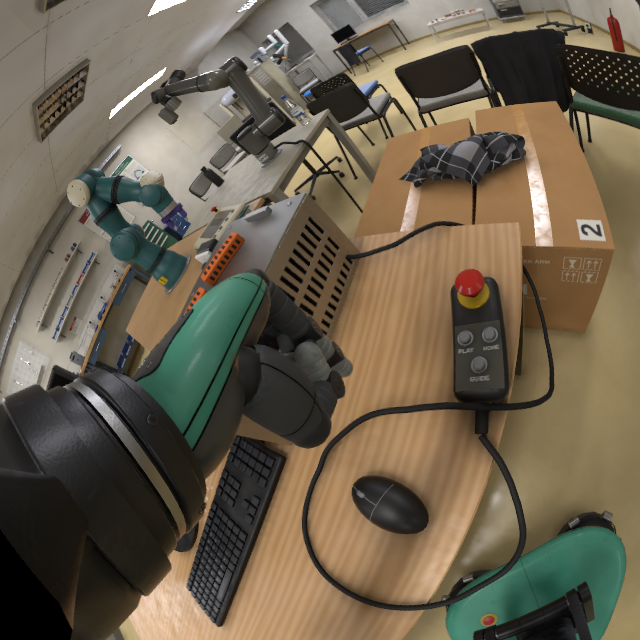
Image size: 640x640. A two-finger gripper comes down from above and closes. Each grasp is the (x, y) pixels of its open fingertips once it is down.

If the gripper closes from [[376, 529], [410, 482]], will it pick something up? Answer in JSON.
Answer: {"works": true}

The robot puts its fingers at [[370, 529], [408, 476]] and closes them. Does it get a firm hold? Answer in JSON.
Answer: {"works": true}

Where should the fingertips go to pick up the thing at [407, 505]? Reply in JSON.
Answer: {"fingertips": [[372, 529], [408, 478]]}

